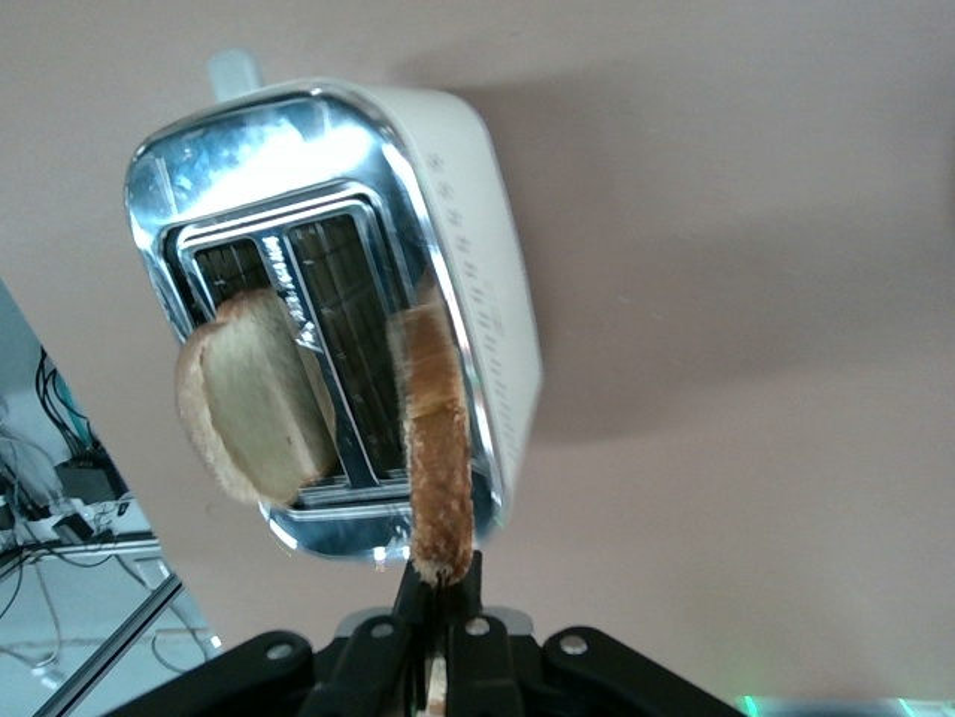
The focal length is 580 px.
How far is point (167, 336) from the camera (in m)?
0.517
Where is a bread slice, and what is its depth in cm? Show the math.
Pixel: (249, 414)
Opposite edges: (216, 316), (282, 502)
Span in the image = √((282 − 216)² + (502 − 316)²) = 197 px
True span ≈ 9.5 cm
Distance = focal length × true span / span in the image = 580 × 9.5 / 197 = 28.0 cm
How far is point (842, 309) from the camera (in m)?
0.393
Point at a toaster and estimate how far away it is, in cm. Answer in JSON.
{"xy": [326, 193], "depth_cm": 24.1}
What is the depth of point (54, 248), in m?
0.501
